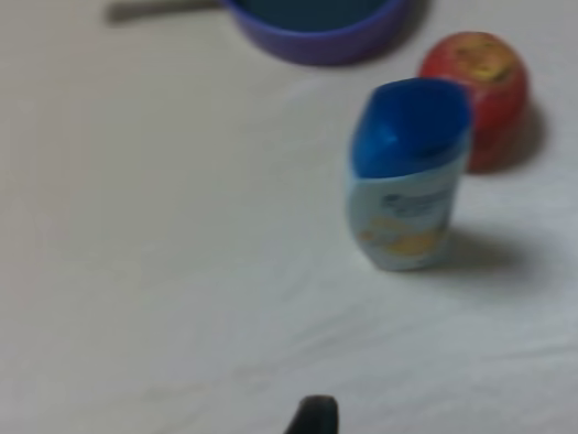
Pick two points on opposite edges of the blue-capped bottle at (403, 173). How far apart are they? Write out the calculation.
Real span: about 4.7 cm
Edge pixels: (350, 168), (458, 179)
Span in the image = sqrt((458 - 350)^2 + (179 - 168)^2) = 109 px
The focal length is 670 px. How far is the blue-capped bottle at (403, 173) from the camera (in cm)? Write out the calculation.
Distance = focal length * real span / span in the image = 670 * 4.7 / 109 = 28.9 cm
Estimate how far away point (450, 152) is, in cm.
26.2
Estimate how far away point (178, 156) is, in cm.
43.8
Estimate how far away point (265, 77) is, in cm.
45.7
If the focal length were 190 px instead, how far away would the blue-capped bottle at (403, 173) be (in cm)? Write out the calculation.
Distance = focal length * real span / span in the image = 190 * 4.7 / 109 = 8.2 cm
